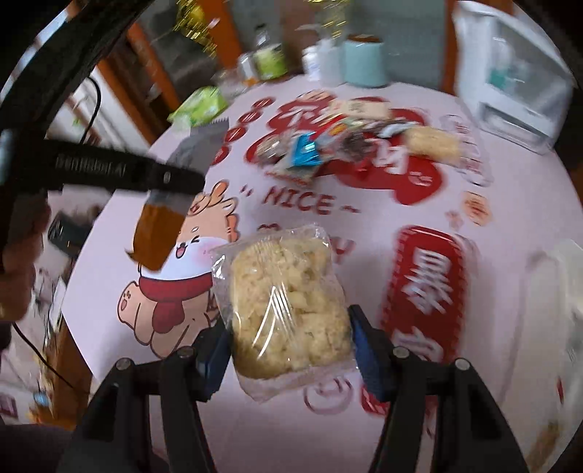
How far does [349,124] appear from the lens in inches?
11.43

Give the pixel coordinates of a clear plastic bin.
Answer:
(510,80)

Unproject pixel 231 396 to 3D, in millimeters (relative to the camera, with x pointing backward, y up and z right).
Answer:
(-189, -152, -63)

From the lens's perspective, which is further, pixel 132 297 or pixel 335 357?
pixel 132 297

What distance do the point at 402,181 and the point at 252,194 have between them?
208 millimetres

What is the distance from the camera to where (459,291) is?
188 millimetres

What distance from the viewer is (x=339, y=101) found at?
1.195 feet

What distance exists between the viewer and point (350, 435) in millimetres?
151

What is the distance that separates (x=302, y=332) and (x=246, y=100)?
0.59m

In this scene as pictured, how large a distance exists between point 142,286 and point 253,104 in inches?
18.34

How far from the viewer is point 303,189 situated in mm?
290

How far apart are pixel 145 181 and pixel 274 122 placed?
0.36 metres

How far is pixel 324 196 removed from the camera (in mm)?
277

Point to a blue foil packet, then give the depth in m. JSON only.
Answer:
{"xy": [305, 152], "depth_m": 0.280}

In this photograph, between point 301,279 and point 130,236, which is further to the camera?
point 130,236

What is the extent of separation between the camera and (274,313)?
9.5 centimetres

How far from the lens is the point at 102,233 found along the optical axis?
373mm

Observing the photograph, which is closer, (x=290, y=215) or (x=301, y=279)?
(x=301, y=279)

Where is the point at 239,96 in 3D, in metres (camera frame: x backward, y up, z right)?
(-0.508, 0.434, -0.150)
